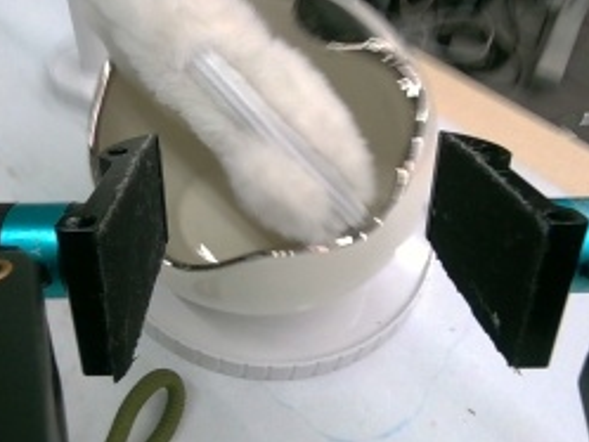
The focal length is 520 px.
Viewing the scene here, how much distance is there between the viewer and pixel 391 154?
172mm

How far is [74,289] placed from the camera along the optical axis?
76 mm

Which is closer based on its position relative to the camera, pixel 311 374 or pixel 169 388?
pixel 169 388

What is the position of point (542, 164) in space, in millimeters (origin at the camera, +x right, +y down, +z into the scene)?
(153, -35, 328)

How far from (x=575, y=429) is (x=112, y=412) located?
0.195 metres

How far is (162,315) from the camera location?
21.8cm

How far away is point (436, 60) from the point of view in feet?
4.770

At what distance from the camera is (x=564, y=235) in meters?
0.076

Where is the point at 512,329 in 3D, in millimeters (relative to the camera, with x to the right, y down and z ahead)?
(34, 17, 84)

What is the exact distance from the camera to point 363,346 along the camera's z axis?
22.5 centimetres

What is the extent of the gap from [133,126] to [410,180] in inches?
4.36

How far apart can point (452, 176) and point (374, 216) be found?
0.203ft

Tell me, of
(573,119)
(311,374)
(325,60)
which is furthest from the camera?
(573,119)

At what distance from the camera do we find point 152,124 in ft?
0.675

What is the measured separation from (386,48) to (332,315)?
0.114m

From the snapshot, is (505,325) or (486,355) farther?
(486,355)

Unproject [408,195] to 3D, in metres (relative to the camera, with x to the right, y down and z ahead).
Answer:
(0.036, -0.008, 0.168)

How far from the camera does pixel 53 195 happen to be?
10.15 inches

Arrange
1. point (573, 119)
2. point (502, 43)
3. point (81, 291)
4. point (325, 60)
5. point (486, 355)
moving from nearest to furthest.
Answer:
1. point (81, 291)
2. point (325, 60)
3. point (486, 355)
4. point (573, 119)
5. point (502, 43)

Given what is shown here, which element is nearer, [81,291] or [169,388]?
[81,291]

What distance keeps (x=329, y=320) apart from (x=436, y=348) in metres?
0.054

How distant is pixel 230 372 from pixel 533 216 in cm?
16.6

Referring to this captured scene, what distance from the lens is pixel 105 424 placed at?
0.201 metres
